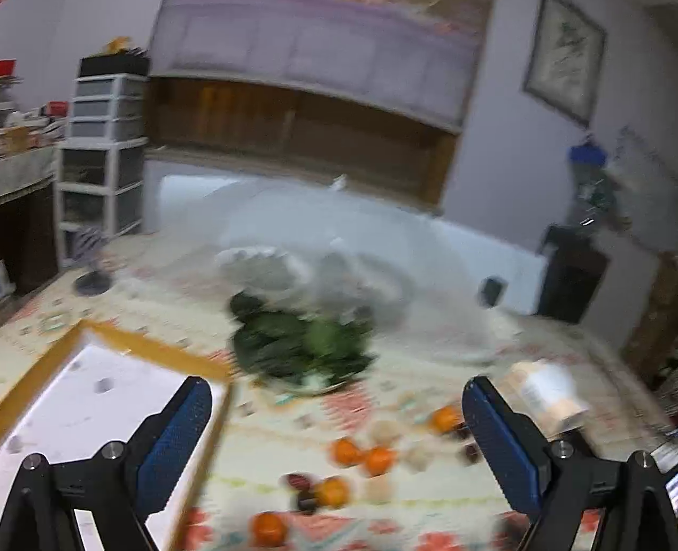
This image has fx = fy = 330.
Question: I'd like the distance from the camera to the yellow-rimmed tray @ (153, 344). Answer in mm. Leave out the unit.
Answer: 350

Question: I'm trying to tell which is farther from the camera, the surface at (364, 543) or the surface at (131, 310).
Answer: surface at (131, 310)

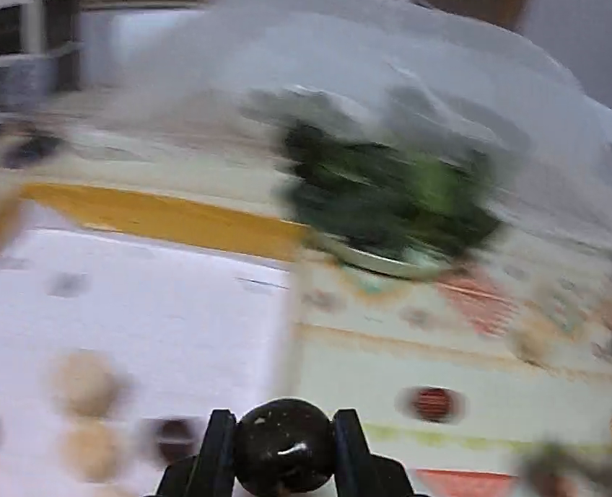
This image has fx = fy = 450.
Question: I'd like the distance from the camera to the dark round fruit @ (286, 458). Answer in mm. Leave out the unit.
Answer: 101

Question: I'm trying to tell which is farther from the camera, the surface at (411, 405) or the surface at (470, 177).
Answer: surface at (470, 177)

